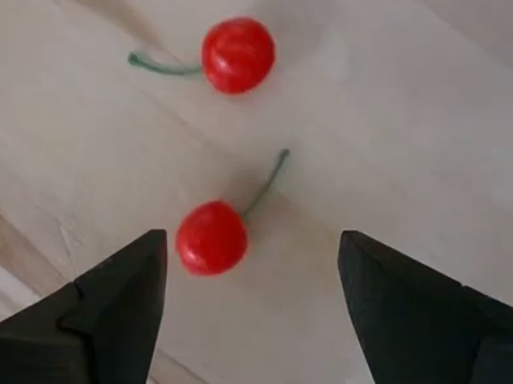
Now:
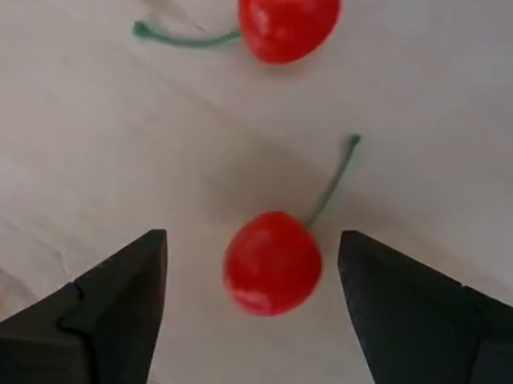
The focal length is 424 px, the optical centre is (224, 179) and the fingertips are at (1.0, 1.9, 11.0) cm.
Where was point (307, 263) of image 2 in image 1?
[238, 238]
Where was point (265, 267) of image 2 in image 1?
[205, 240]
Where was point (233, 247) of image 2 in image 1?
[183, 224]
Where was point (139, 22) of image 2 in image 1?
[131, 53]
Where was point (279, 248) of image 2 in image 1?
[217, 227]
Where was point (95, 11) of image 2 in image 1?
[99, 41]
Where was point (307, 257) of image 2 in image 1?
[238, 235]
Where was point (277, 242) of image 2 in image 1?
[216, 222]
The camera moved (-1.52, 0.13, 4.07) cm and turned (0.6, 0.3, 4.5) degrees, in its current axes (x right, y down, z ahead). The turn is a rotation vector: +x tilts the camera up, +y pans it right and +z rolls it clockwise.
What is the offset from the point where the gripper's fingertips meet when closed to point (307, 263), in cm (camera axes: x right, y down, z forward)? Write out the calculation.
In image 1: (238, 238)
Lens distortion: small
Corrected for the turn = (238, 238) rotated by (-0.6, -0.3, -4.5) degrees = (241, 241)
Shift in x = 241 − 307 = -66 px
Pixels from centre = 241 − 224 = 17 px
Depth = (focal length × move right − pixels from centre × move ahead) ÷ shift = (424 × (-1.52) − 17 × 4.07) ÷ (-66) = (-644.48 − 69.19) ÷ (-66) = -713.67 ÷ (-66) = 10.8 cm
Right of the camera = (x − centre x) × depth ÷ focal length = (307 − 224) × 10.8 ÷ 424 = 2.1 cm
Down from the camera = (y − centre y) × depth ÷ focal length = (263 − 179) × 10.8 ÷ 424 = 2.1 cm
From the fingertips = (right, down, depth) − fingertips = (2.1, 2.1, 10.8) − (1.0, 1.9, 11.0) = (1.1, 0.2, -0.2) cm
If I closed now, would that point be between the fingertips? yes
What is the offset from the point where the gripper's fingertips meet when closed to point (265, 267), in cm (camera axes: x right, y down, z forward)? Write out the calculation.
In image 1: (205, 240)
Lens distortion: small
Corrected for the turn = (205, 240) rotated by (-0.6, -0.3, -4.5) degrees = (208, 246)
Shift in x = 208 − 265 = -57 px
Pixels from centre = 208 − 224 = -16 px
Depth = (focal length × move right − pixels from centre × move ahead) ÷ shift = (424 × (-1.52) − (-16) × 4.07) ÷ (-57) = (-644.48 − (-65.12)) ÷ (-57) = -579.36 ÷ (-57) = 10.2 cm
Right of the camera = (x − centre x) × depth ÷ focal length = (265 − 224) × 10.2 ÷ 424 = 1.0 cm
Down from the camera = (y − centre y) × depth ÷ focal length = (267 − 179) × 10.2 ÷ 424 = 2.1 cm
From the fingertips = (right, down, depth) − fingertips = (1.0, 2.1, 10.2) − (1.0, 1.9, 11.0) = (0.0, 0.2, -0.8) cm
If I closed now, would that point be between the fingertips? yes
